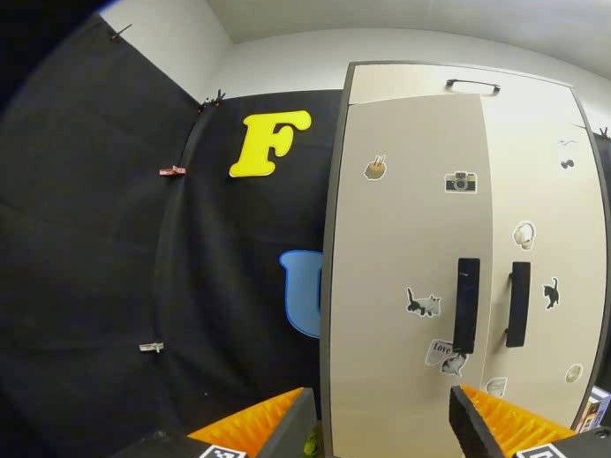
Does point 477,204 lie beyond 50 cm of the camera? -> no
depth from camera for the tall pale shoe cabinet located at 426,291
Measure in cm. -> 35.3 cm
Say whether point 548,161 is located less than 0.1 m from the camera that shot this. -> no
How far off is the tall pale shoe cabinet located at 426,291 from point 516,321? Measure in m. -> 0.142 m
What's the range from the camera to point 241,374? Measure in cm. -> 82.7 cm
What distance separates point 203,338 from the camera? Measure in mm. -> 884 mm
